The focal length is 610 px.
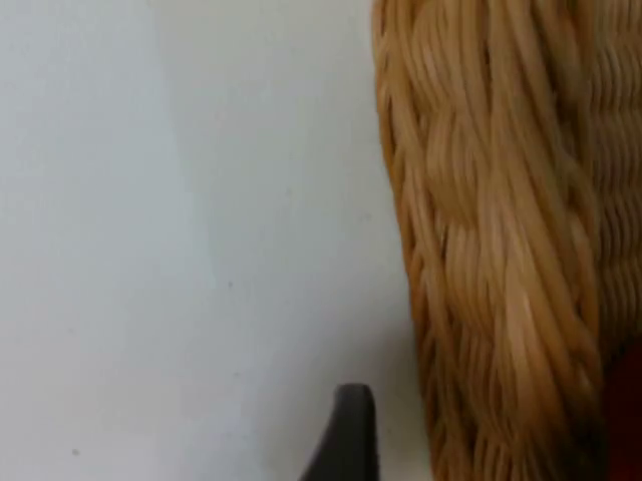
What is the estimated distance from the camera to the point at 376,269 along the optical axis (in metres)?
0.153

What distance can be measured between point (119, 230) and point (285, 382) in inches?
2.01

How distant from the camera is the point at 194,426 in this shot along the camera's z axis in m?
0.134

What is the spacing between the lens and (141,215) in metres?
0.125

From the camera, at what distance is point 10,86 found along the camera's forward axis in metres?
0.110

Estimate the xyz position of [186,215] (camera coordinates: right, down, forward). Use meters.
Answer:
(-0.029, -0.007, 0.129)

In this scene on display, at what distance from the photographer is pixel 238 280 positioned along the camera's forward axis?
5.34 inches

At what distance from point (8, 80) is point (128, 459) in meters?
0.077

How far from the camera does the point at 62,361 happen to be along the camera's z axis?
120 mm

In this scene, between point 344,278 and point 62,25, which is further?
point 344,278

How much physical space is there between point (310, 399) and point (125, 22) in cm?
9.1

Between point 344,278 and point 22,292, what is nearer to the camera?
point 22,292

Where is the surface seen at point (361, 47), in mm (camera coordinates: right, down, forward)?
(9, -48, 145)

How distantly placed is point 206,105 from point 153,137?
0.013m

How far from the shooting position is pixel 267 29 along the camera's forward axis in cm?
13.4

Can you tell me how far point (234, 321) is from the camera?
0.136 m

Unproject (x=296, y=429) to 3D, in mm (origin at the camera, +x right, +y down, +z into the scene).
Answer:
(-7, 42, 146)

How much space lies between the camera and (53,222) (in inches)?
4.59

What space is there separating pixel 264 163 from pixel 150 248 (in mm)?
31

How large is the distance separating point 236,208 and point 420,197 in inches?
1.63
